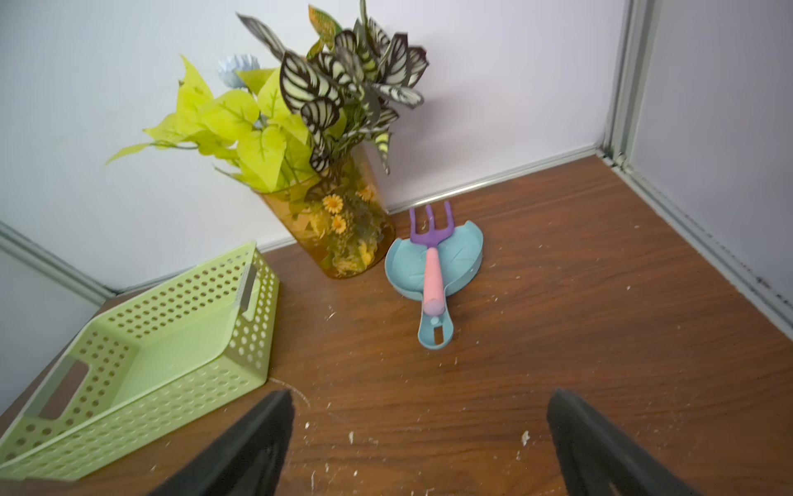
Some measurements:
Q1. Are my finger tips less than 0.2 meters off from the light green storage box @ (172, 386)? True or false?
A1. False

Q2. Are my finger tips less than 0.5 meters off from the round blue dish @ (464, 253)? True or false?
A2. True

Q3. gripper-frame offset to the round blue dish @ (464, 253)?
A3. Right 0.072 meters, down 0.093 meters, forward 0.290 meters

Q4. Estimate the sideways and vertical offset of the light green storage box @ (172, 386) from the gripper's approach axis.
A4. Left 0.271 meters, down 0.178 meters

